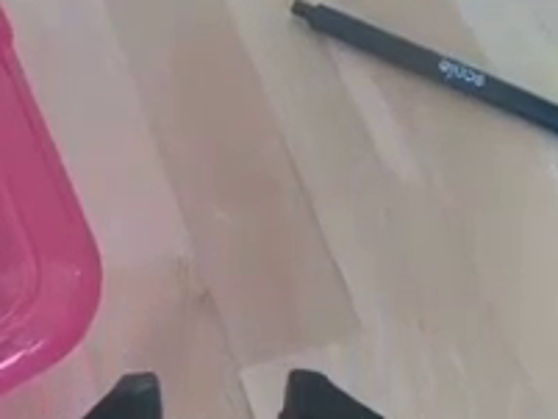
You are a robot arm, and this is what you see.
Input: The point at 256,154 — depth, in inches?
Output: 13.7 inches from the camera.
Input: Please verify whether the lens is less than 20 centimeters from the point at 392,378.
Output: no
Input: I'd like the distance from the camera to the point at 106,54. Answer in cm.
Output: About 36.2 centimeters from the camera.
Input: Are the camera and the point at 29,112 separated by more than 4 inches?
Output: yes
